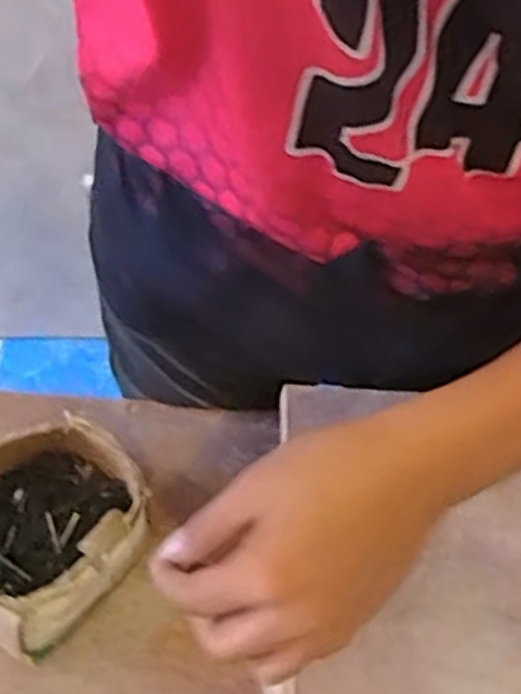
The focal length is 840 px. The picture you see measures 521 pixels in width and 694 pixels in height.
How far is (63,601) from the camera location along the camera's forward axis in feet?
1.598

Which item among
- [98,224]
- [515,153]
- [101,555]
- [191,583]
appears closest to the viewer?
[515,153]

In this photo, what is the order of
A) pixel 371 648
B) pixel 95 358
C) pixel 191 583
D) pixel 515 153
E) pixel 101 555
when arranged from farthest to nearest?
pixel 95 358 → pixel 101 555 → pixel 371 648 → pixel 191 583 → pixel 515 153

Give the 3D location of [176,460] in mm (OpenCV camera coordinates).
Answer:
(-62, 83, 611)

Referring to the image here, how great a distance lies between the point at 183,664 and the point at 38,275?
1010 millimetres

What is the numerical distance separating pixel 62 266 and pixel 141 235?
0.987 meters

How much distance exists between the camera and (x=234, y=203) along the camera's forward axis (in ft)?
1.337

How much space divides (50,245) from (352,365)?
990mm

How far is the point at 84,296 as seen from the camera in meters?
1.475

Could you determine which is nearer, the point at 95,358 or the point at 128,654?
the point at 128,654

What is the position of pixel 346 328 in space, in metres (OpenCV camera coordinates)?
(0.050, -0.010, 0.502)

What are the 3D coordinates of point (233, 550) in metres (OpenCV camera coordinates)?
(-0.012, 0.095, 0.385)

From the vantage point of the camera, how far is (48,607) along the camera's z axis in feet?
1.588

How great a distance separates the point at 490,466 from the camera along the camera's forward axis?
0.371m

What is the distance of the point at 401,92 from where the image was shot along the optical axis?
12.12 inches

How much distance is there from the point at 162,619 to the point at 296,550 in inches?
9.01

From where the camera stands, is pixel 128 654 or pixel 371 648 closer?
pixel 371 648

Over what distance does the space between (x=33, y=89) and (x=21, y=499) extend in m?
0.806

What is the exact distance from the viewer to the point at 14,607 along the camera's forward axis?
47.7 cm

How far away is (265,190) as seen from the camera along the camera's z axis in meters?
0.381

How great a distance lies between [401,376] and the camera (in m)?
0.532

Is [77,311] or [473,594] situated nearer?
[473,594]

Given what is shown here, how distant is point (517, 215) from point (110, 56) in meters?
0.188
